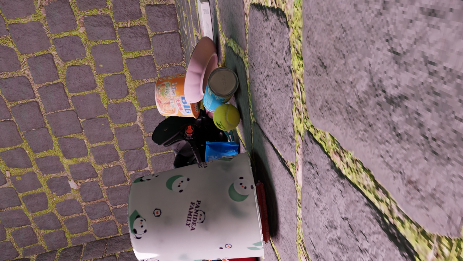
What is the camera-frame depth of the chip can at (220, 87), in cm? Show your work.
Edge pixels: (233, 71), (206, 109)
Actual size across the view ≈ 11.8 cm
Apparent size = √((233 − 206)² + (109 − 71)²) = 47 px
Focal length ≈ 330 px
Distance from the camera = focal length × actual size ÷ apparent size = 330 × 11.8 ÷ 47 = 82.9 cm
